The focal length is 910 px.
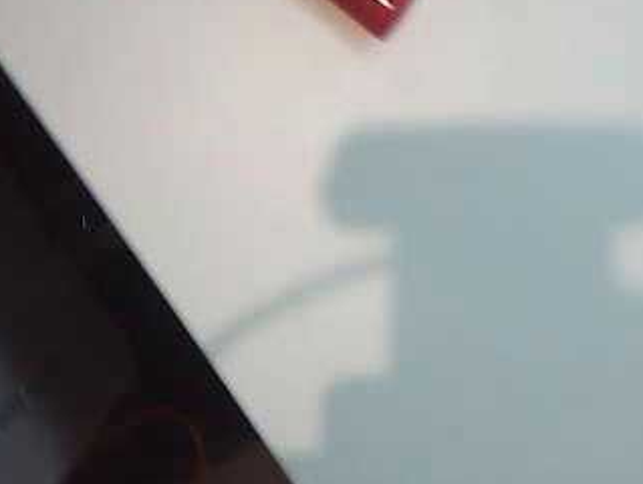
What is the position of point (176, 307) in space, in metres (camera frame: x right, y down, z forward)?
(-0.038, 0.017, 0.244)

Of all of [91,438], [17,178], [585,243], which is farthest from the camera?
[17,178]

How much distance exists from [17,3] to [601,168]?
0.505ft

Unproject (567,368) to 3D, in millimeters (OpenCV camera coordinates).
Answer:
(65, 34, 239)

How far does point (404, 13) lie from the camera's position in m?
0.232

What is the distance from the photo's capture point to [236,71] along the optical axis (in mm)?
238

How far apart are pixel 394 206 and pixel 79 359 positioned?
551mm

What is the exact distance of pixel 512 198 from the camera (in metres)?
0.235

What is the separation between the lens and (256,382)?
245mm

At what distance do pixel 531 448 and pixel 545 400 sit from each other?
1.4 cm

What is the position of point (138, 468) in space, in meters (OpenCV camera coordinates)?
(-0.189, 0.236, 0.973)

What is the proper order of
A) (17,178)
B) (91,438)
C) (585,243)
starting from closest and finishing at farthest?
1. (585,243)
2. (91,438)
3. (17,178)

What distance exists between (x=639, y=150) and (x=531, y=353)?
0.060 meters

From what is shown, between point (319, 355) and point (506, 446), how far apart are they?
56 millimetres

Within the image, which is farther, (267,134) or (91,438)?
(91,438)

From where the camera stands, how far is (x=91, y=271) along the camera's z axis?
865 mm

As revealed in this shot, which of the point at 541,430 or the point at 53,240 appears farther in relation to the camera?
the point at 53,240

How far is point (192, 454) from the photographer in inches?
38.12

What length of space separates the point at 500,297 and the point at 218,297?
74 millimetres

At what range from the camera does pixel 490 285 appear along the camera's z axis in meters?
0.238

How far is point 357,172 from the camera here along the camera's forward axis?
9.36 inches

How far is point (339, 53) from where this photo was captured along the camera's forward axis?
0.235 metres

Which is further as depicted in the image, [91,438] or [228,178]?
[91,438]
